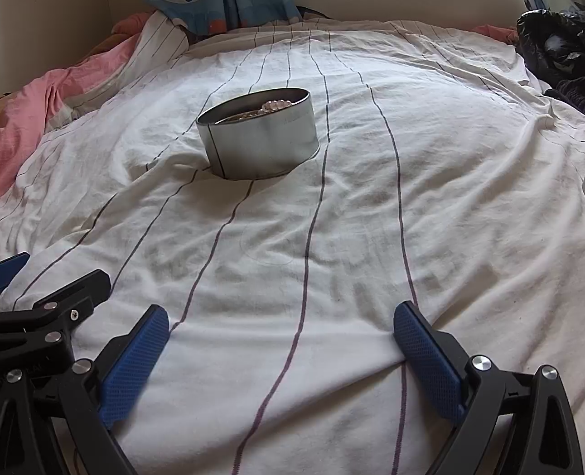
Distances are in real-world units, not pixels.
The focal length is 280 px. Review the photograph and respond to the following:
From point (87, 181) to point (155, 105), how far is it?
180mm

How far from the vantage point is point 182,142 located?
25.4cm

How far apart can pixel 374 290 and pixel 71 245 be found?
0.661ft

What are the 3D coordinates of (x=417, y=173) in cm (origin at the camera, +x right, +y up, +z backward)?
(8.8, 4.4, -17.8)

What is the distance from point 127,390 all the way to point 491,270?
164 mm

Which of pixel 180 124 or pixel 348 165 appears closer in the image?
pixel 348 165

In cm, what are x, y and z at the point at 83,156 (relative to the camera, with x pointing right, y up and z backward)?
(-25.1, 9.7, -25.6)

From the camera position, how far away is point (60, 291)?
0.10 meters

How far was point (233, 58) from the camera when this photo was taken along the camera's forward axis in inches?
23.79

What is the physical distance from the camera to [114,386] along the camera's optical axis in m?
0.06

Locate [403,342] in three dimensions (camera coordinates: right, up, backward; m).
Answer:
(0.042, -0.040, -0.096)

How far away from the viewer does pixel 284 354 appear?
98mm

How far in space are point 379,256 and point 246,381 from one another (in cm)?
9.0

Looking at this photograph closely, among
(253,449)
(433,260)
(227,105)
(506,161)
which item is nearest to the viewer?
(253,449)

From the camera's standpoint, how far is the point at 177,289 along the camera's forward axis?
136 millimetres

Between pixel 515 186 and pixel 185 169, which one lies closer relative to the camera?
pixel 515 186

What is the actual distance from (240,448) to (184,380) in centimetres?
3.4

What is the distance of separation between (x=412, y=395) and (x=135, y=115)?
41.2 cm

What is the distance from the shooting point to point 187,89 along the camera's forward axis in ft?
1.29

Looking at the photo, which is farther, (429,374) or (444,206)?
(444,206)

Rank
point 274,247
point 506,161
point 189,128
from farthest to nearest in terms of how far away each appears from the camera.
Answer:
point 189,128 → point 506,161 → point 274,247

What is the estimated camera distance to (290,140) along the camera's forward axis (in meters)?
0.20

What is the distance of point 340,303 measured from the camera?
0.401ft
